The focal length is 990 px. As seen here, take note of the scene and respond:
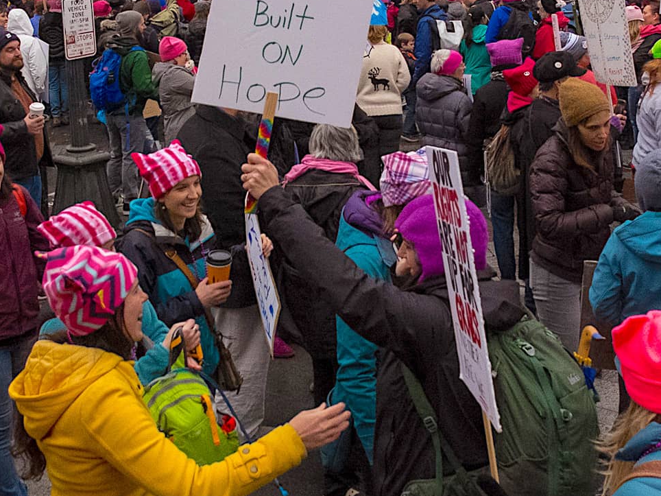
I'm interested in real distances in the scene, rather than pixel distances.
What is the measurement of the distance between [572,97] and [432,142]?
9.23 ft

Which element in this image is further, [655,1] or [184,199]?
[655,1]

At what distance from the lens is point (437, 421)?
2802 millimetres

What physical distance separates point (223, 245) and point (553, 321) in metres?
1.81

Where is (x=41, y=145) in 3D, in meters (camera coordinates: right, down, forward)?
(-2.25, -0.80, 7.81)

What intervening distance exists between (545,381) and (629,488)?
419mm

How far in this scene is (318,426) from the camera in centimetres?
266

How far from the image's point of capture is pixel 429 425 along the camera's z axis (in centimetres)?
278

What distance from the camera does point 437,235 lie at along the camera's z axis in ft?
9.41

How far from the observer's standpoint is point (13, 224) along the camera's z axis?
14.5 ft

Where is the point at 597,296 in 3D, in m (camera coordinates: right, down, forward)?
(1.12, 0.20, 4.13)

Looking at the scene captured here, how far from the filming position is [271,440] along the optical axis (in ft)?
8.71

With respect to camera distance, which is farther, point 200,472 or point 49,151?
point 49,151

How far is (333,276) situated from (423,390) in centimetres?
41

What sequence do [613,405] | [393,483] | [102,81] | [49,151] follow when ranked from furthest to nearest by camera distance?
[102,81] > [49,151] > [613,405] > [393,483]

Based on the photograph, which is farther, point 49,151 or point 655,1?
point 655,1

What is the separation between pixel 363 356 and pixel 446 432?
4.32 feet

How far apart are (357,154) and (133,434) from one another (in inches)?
109

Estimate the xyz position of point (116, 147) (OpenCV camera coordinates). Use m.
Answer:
(-2.24, -1.05, 10.50)

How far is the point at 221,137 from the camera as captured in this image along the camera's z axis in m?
4.92

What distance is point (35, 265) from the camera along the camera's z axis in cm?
457

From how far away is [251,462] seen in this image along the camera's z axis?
263 cm

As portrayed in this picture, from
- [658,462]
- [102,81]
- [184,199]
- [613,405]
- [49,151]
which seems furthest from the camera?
[102,81]
